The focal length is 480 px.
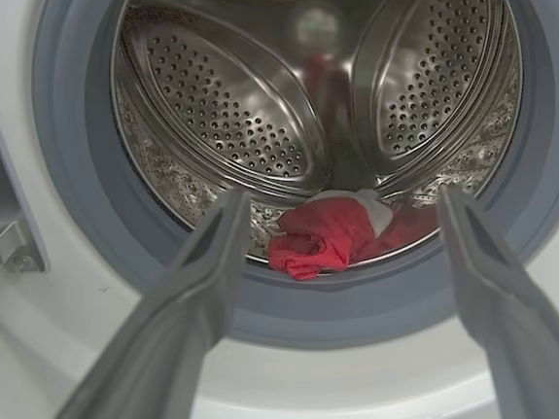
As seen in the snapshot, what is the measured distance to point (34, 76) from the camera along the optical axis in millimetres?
284

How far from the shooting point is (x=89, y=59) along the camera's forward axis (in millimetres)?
280

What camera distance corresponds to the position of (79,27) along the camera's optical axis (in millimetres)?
267

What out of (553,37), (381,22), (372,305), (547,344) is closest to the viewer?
(547,344)

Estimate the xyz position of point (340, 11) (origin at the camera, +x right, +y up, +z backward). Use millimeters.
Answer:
(79, 262, -609)

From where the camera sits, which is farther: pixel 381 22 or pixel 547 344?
pixel 381 22

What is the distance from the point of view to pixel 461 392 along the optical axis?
38.6cm

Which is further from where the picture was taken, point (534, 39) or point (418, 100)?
point (418, 100)

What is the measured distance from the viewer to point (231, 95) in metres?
0.688

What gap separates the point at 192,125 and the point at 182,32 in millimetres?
132

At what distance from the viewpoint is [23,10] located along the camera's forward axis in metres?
0.266

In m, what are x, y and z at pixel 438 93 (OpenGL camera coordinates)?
(0.229, 0.167, -0.661)

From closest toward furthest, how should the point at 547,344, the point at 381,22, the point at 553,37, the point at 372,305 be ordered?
the point at 547,344, the point at 553,37, the point at 372,305, the point at 381,22

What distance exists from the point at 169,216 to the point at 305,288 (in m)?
0.130

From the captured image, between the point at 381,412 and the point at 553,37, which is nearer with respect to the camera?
the point at 553,37

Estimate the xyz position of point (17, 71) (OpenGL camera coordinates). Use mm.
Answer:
(-146, 78, -284)

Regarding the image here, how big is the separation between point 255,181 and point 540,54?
507mm

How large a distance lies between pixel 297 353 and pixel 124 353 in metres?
0.327

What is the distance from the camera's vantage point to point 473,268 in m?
0.080

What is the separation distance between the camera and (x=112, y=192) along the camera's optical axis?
1.091ft

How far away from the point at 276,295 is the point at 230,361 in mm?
60

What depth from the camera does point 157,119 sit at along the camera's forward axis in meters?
0.689

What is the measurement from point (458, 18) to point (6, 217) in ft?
1.854
